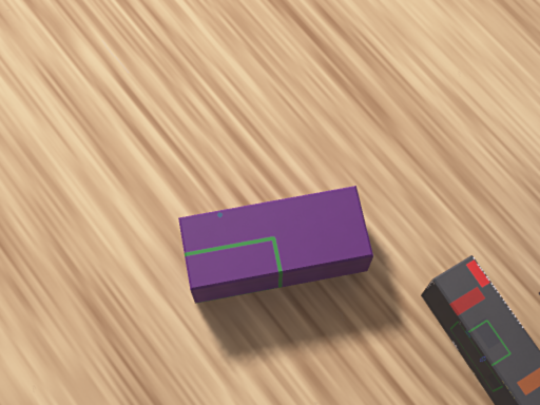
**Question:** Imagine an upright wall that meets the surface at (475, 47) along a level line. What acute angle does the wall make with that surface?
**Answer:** Roughly 90°.

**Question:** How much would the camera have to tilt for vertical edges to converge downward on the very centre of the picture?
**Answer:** Roughly 20°.

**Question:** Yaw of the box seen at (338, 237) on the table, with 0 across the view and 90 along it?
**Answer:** Roughly 11°.

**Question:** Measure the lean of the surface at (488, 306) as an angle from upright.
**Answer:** Roughly 90°.

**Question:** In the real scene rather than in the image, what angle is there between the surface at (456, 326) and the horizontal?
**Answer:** Roughly 90°.

